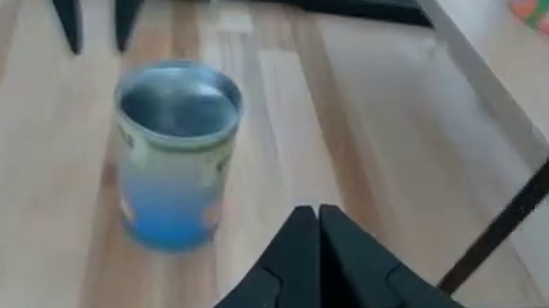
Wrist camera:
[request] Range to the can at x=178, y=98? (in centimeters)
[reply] 24.5 cm
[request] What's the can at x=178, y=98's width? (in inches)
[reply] 2.4 in
